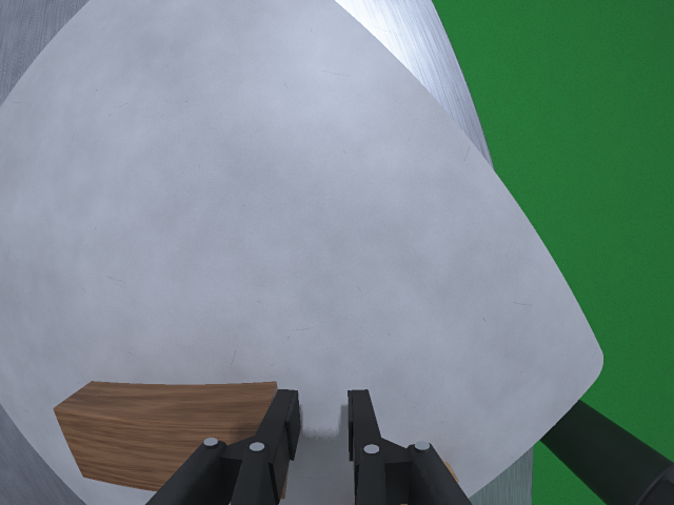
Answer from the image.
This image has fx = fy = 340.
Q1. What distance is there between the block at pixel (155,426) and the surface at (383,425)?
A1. approx 12.1 cm

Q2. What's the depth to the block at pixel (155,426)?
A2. It's about 12.4 cm away.

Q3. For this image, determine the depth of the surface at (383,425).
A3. I'd say 17.3 cm.

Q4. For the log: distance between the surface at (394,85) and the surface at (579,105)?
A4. About 114.3 cm apart.

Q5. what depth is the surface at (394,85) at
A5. I'd say 16.0 cm.

